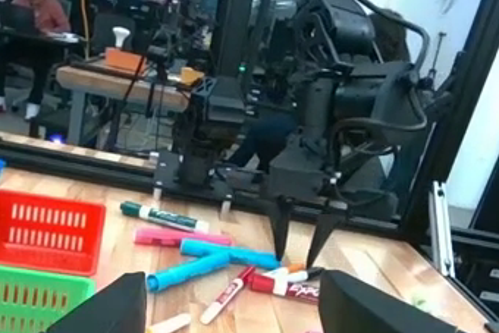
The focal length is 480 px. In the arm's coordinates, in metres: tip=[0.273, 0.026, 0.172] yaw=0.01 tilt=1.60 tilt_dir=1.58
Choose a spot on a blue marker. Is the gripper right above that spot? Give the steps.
Blue marker: pixel (192, 269)
Where the gripper would land: below the image
Gap right in the image ~ 0.013 m
Gap up in the image ~ 0.359 m
Image right, in the arm's axes = (cos(yaw), sin(yaw)) = (cos(0.01), sin(0.01)) = (1.000, 0.010)
Image up, in the arm's axes = (-sin(yaw), cos(yaw)) = (-0.010, 1.000)
Move = gap right * image right + gap up * image up = 0.013 * (1.000, 0.010) + 0.359 * (-0.010, 1.000) = (0.009, 0.359) m
Goal = tip + move = (0.273, 0.026) + (0.009, 0.359) = (0.282, 0.385) m
Length of the move = sqrt(0.009**2 + 0.359**2) = 0.359 m
Lined up (within 0.02 m)? 0.359 >= 0.02, so no
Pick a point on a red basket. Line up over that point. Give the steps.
Red basket: pixel (30, 231)
Where the gripper would land: below the image
Gap right in the image ~ -0.162 m
Gap up in the image ~ 0.371 m
Image right, in the arm's axes = (cos(yaw), sin(yaw)) = (cos(0.01), sin(0.01)) = (1.000, 0.010)
Image up, in the arm's axes = (-sin(yaw), cos(yaw)) = (-0.010, 1.000)
Move = gap right * image right + gap up * image up = -0.162 * (1.000, 0.010) + 0.371 * (-0.010, 1.000) = (-0.166, 0.369) m
Goal = tip + move = (0.273, 0.026) + (-0.166, 0.369) = (0.107, 0.395) m
Length of the move = sqrt((-0.166)**2 + 0.369**2) = 0.405 m
Lined up before the move (within 0.02 m)? 0.405 >= 0.02, so no
